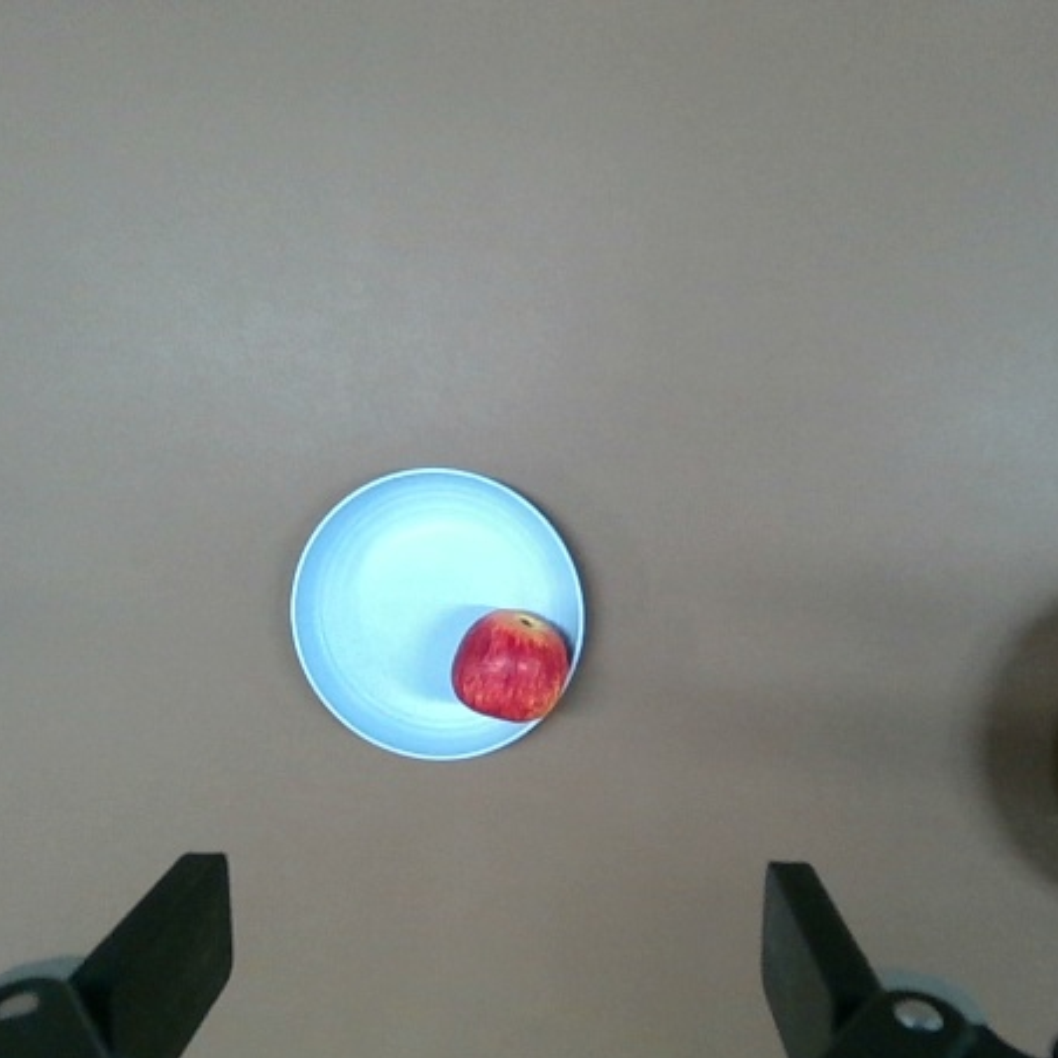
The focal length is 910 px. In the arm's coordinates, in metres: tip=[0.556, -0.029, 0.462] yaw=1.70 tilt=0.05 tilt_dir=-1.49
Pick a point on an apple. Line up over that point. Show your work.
Apple: pixel (509, 677)
Spot straight below the gripper: (577, 607)
Error right in the image ≈ -0.042 m
Error up in the image ≈ -0.037 m
Image right, in the arm's axes = (cos(yaw), sin(yaw)) = (cos(1.70), sin(1.70)) = (-0.129, 0.992)
Image up, in the arm's axes = (-sin(yaw), cos(yaw)) = (-0.992, -0.129)
Move = error right × image right + error up × image up = -0.042 × (-0.129, 0.992) + (-0.037) × (-0.992, -0.129) = (0.042, -0.037) m
Target = tip + move = (0.556, -0.029) + (0.042, -0.037) = (0.598, -0.066) m
Distance to move = √(0.042² + (-0.037)²) = 0.056 m
Lined up before moving (within 0.02 m)? 0.056 ≥ 0.02, so no
